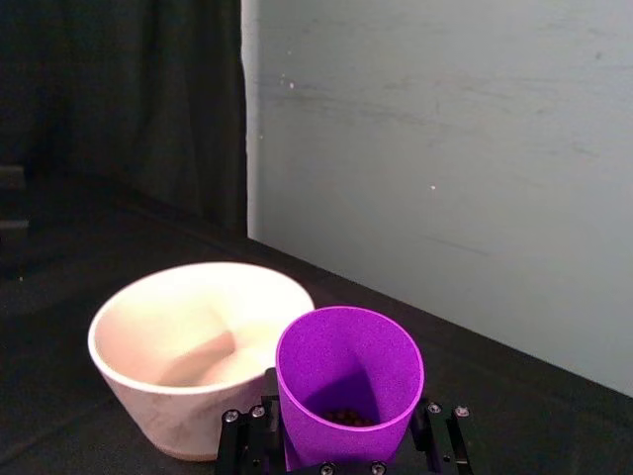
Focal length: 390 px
(1) Roughly how far is the cup at (348, 371) from the bowl at (169, 391) in the actual scene in cm? Round it.
Solution: About 8 centimeters.
(2) please estimate depth for the bowl at (169, 391)
Answer in cm. Round it.
Solution: That's 18 centimeters.
(3) How far does the camera sit from the cup at (348, 371) in cm? Round it.
Solution: Somewhere near 16 centimeters.
